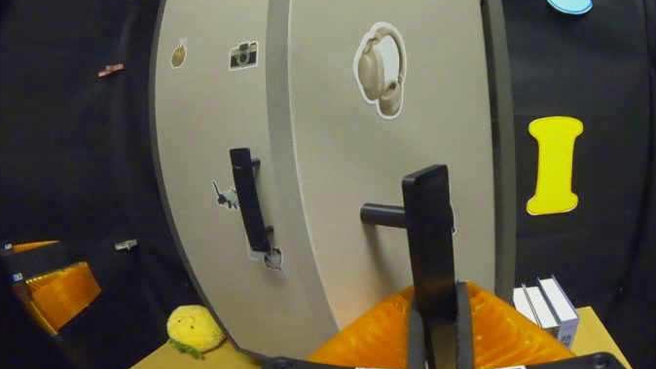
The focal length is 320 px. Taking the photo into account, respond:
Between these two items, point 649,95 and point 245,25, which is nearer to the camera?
point 245,25

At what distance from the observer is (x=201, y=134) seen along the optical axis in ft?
0.449

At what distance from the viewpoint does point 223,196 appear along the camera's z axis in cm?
14.0

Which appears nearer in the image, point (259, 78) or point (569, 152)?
point (259, 78)

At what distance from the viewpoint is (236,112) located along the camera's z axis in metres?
0.124

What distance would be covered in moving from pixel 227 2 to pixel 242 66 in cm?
3.9

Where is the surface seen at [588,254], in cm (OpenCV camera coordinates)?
(24.7, 9.3, 22.5)

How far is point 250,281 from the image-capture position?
15.1cm

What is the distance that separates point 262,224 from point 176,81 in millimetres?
91

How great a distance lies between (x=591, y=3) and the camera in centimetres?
15.5

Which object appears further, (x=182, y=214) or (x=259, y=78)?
(x=182, y=214)

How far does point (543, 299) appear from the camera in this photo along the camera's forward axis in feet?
0.471

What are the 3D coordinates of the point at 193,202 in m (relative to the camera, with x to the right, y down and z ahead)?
(-0.071, 0.012, 0.152)

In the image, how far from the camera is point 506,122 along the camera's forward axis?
85 mm

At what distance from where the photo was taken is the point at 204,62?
12.8cm

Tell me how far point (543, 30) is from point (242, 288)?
11.86 inches

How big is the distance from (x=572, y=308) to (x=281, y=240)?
0.499ft
